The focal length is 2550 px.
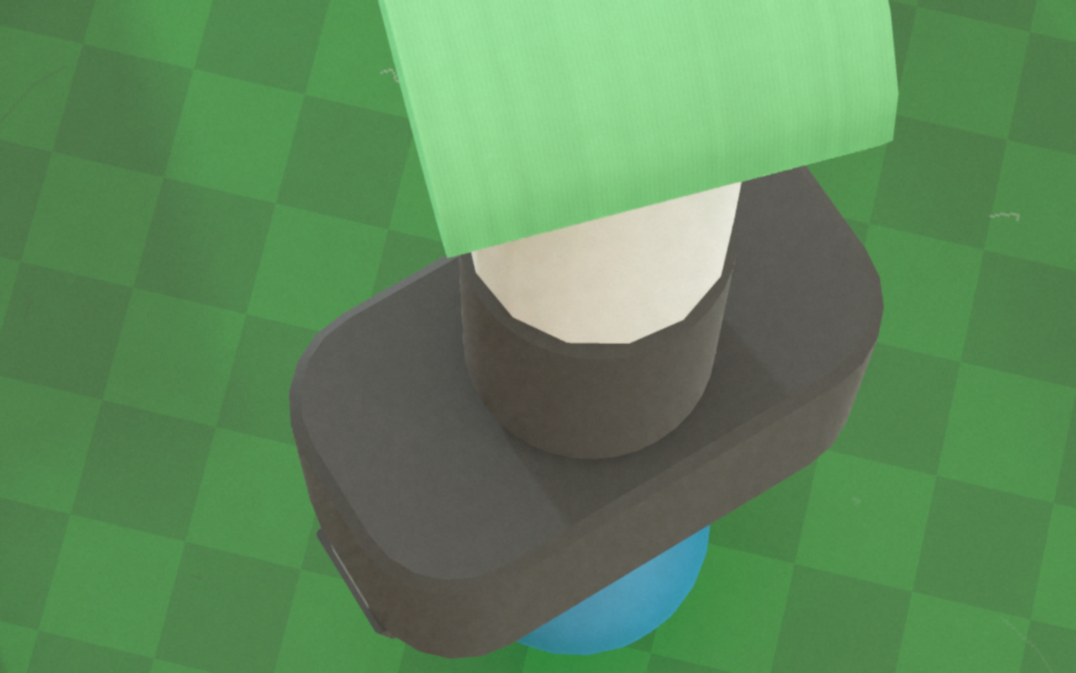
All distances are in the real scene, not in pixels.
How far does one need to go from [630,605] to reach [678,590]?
0.044 ft

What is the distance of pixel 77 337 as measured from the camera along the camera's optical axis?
2.154ft

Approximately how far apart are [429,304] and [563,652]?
0.381 ft

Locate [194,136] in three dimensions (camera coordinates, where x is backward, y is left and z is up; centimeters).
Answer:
(-66.7, 9.0, 5.2)

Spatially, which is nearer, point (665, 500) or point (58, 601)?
point (665, 500)

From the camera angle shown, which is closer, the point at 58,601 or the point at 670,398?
the point at 670,398

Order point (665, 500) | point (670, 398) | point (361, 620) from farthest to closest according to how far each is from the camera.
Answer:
point (361, 620), point (665, 500), point (670, 398)

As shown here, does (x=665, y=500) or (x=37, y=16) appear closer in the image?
(x=665, y=500)

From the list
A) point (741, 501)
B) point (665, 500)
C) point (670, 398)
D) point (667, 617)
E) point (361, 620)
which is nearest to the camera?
point (670, 398)

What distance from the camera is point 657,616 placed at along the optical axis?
527mm

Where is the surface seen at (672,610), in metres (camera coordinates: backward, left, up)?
(-0.532, -0.028, -0.057)

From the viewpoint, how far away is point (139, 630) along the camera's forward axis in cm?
64.2

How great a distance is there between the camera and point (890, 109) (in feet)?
1.029

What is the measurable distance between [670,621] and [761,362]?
211mm

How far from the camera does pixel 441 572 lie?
42.7cm

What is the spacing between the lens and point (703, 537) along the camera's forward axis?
53.0cm

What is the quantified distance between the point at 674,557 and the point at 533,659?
127mm

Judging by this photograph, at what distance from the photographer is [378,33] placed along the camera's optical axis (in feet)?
2.205

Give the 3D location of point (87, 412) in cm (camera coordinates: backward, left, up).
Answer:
(-65.3, 11.5, -1.9)

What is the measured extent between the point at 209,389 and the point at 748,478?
22.6 cm

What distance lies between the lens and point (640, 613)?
52.2cm

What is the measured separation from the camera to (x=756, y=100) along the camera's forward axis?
0.307m

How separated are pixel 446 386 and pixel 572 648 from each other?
0.353 feet
